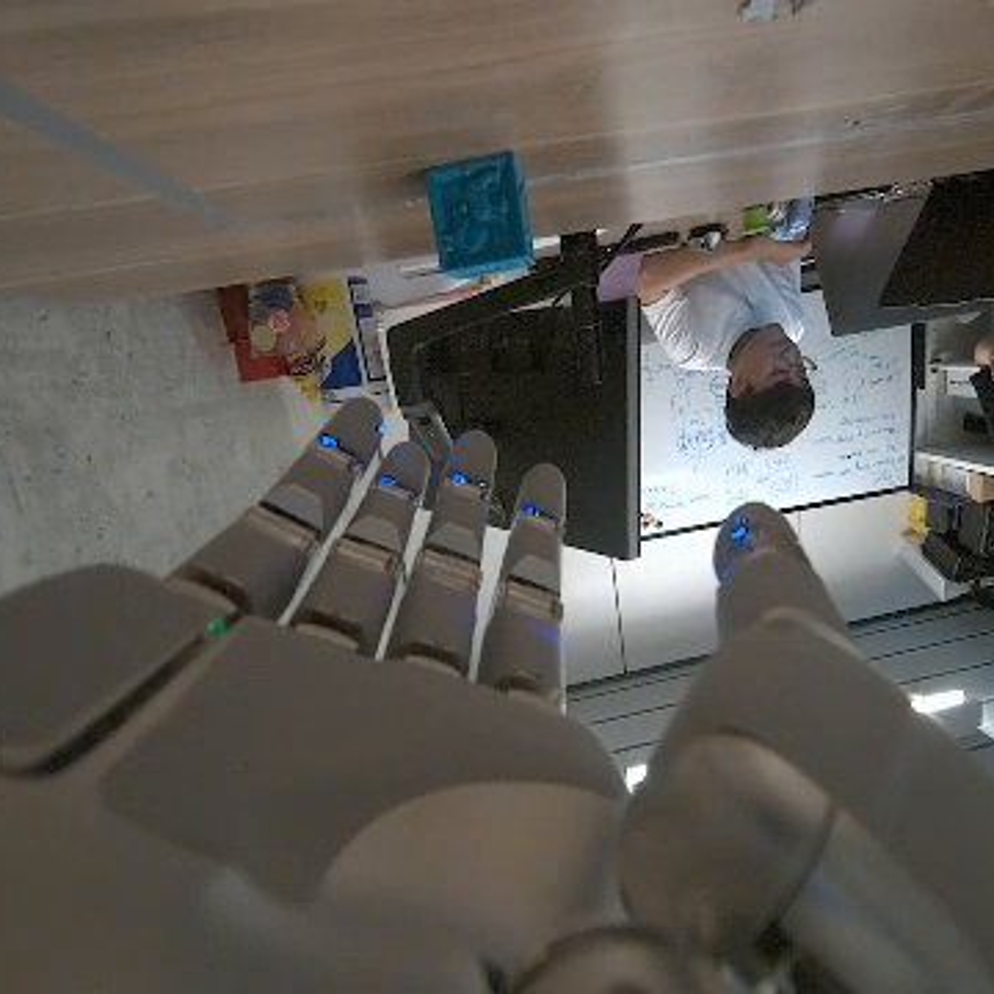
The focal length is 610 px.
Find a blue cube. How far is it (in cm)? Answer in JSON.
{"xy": [481, 219], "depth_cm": 36.1}
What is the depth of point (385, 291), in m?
0.958
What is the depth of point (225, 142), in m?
0.269
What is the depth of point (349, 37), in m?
0.202
